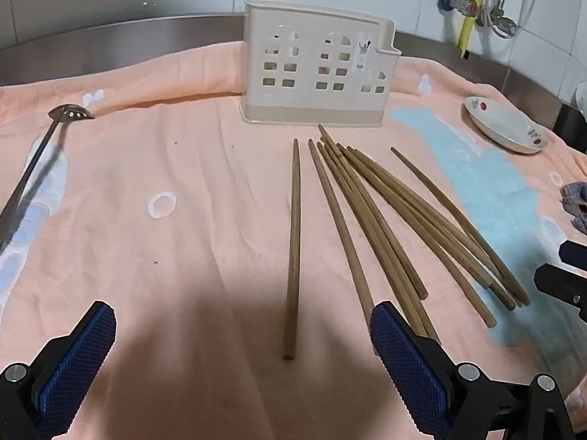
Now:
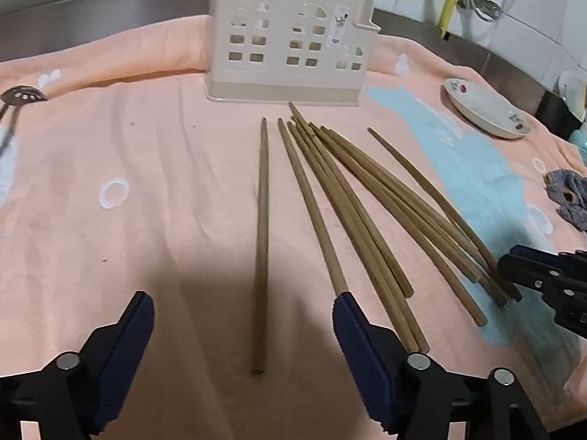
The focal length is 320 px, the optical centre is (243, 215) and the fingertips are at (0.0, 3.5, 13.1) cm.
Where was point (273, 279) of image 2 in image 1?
[304, 281]
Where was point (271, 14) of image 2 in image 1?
[301, 42]
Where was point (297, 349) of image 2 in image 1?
[322, 341]
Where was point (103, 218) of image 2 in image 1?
[153, 226]
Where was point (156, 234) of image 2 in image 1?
[202, 241]
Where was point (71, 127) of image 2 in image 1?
[119, 144]
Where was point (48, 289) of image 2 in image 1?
[103, 285]
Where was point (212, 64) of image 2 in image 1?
[247, 89]
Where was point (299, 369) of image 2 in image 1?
[324, 358]
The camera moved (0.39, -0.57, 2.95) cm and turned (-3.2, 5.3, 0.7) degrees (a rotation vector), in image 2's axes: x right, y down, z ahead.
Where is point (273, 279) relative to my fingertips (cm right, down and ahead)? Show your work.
In image 1: (304, 281)
Lens distortion: small
Without the rotation = (304, 281) rotated by (3.2, -5.3, -0.7) degrees = (274, 261)
Shift in y = 261 − 279 = -18 px
Pixels from centre = 261 − 215 = 46 px
Depth = (focal length × move down − pixels from centre × move ahead) ÷ shift = (320 × (-0.57) − 46 × 2.95) ÷ (-18) = (-182.4 − 135.7) ÷ (-18) = -318.1 ÷ (-18) = 17.7 cm
Right of the camera = (x − centre x) × depth ÷ focal length = (273 − 243) × 17.7 ÷ 320 = 1.7 cm
Down from the camera = (y − centre y) × depth ÷ focal length = (279 − 215) × 17.7 ÷ 320 = 3.5 cm
Offset = (right, down, depth) − fingertips = (1.7, 3.5, 17.7) − (0.0, 3.5, 13.1) = (1.7, 0.0, 4.6) cm
Between the fingers? no
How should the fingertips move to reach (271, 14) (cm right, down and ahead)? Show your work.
In image 1: (301, 42)
Lens distortion: too large to triangulate
Depth ≈ 26.5 cm
Right of the camera ≈ 2.7 cm
Down from the camera ≈ -19.5 cm
Offset = (right, down, depth) − fingertips = (2.7, -19.5, 26.5) − (0.0, 3.5, 13.1) = (2.7, -23.0, 13.4) cm
Between the fingers? no
